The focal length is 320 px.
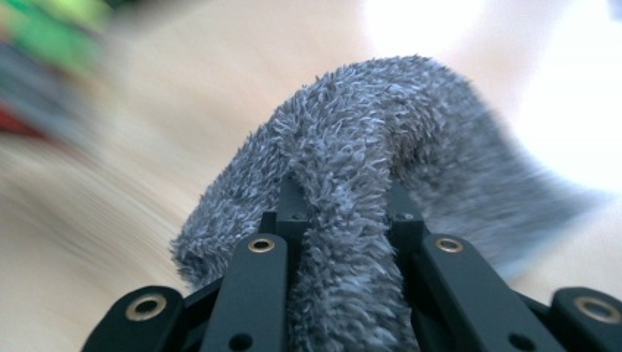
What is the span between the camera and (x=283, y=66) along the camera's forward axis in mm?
341

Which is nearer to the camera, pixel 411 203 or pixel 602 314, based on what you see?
pixel 602 314

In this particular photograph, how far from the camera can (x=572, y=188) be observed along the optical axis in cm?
17.0

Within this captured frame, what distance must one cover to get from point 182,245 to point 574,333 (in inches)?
4.03

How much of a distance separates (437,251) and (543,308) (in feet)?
0.071

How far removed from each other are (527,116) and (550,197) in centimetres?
7.3

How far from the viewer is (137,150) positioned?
0.920 feet

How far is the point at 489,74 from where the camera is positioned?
0.259m

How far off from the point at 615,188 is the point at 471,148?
0.099m

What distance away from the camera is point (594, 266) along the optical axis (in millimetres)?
141

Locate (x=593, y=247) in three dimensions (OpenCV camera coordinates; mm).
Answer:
(131, 33, 147)

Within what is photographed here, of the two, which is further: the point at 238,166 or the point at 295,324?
the point at 238,166

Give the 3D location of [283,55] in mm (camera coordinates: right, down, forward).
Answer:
(-30, -138, 363)

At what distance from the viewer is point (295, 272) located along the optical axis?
0.077 m

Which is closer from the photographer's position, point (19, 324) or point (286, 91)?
point (19, 324)

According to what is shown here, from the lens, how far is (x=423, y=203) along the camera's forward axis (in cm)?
12.6

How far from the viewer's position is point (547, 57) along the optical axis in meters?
0.260

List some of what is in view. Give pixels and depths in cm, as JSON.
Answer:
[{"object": "fuzzy cloth", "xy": [352, 220], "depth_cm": 7.6}]
